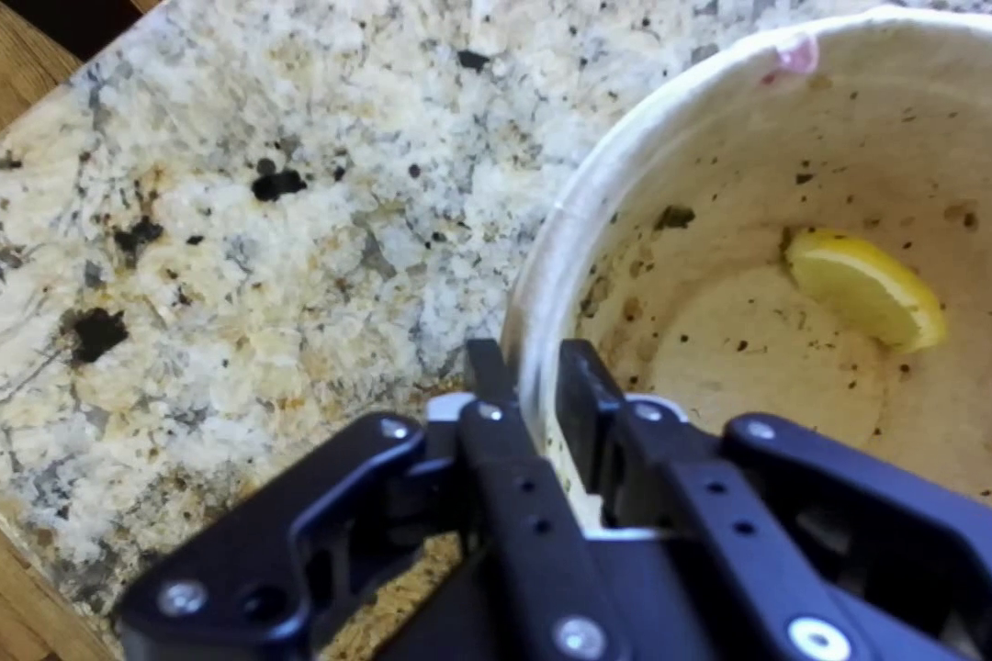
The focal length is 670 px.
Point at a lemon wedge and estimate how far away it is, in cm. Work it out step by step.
Location: (867, 292)
Edge pixels: (789, 238), (942, 340)
Apparent size = √((942 - 789)² + (340 - 238)²) = 184 px
Real size ≈ 5.5 cm
Depth = focal length · real size / apparent size = 670 · 5.5 / 184 = 20.0 cm
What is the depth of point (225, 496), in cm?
23.2
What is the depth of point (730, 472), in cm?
10.2
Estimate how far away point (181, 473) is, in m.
0.23
